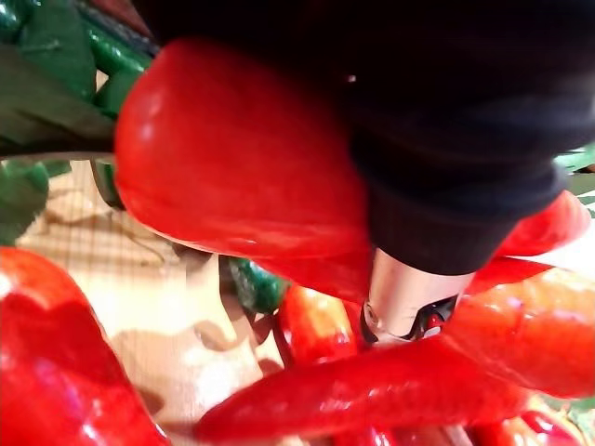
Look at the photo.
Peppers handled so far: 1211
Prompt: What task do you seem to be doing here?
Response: I seem to be reaching in among red peppers with a tool, perhaps to pick or handle one.

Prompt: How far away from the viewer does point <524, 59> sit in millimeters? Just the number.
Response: 40

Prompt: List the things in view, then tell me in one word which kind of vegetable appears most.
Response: Peppers

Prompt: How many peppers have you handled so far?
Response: 1211 peppers

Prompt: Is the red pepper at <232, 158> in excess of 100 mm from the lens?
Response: nope

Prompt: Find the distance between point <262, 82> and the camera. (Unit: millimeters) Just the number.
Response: 65

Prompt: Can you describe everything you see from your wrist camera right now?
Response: I see several shiny red peppers, some rounded and one long and thin, with dark green shapes at the left. A black and silver part, probably my own tool, reaches in from the top over the peppers. Behind them is a pale tan surface with shadows on it.

